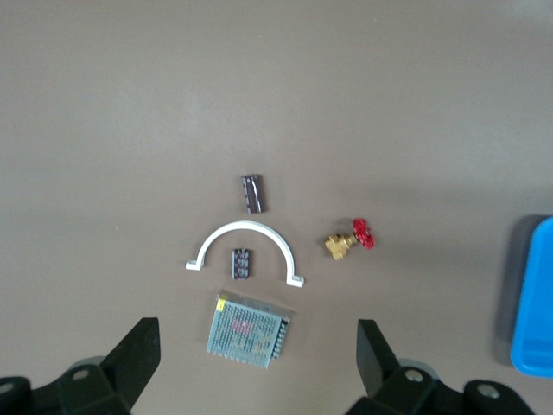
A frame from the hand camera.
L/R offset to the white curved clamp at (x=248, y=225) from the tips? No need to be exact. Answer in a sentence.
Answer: The horizontal offset in the image from the tool tip to the white curved clamp at (x=248, y=225) is 0.04 meters left.
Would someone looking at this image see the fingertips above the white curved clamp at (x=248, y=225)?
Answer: Nope.
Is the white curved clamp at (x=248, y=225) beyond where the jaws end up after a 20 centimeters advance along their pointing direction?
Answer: Yep
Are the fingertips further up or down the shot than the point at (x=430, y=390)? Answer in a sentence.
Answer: The fingertips are further up in the shot.
